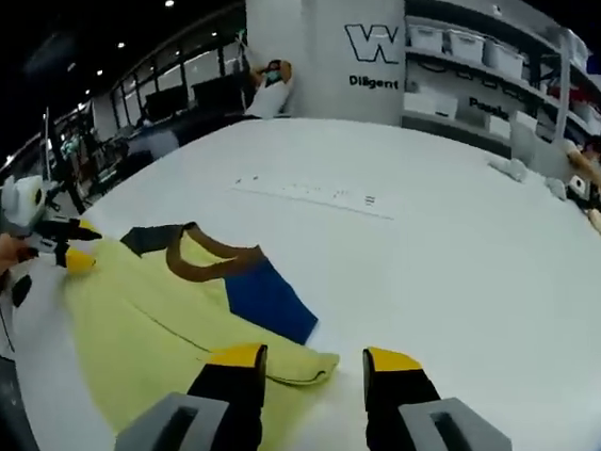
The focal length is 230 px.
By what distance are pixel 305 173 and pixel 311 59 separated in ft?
7.482

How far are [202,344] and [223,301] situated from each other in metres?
0.045

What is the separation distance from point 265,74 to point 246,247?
223.7 cm

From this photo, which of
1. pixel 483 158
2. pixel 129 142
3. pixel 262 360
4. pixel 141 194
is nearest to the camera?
pixel 262 360

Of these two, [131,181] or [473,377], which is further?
[131,181]

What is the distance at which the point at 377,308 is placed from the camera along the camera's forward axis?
0.174m

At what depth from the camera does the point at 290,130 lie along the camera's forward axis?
68.9 centimetres

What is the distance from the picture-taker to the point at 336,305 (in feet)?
0.595

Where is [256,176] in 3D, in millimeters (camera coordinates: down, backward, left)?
(-91, -405, 82)

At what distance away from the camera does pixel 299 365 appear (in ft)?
0.437

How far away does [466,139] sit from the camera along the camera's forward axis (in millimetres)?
1688

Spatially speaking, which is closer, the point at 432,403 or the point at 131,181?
the point at 432,403

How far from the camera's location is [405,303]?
17.4 cm

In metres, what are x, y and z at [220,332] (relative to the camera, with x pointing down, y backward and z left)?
(0.086, -0.161, 0.067)

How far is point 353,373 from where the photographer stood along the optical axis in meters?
0.132

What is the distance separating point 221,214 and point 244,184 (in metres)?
0.091

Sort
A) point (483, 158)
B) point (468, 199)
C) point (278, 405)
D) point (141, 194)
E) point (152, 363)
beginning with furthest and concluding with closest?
point (483, 158)
point (141, 194)
point (468, 199)
point (152, 363)
point (278, 405)

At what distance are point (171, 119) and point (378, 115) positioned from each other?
2.322m

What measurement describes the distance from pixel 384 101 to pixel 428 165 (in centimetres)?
207.6

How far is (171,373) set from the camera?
13.0cm

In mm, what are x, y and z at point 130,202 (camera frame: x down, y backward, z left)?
(-63, -406, 388)

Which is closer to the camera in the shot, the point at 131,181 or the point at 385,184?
the point at 385,184

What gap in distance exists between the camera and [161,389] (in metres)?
0.117
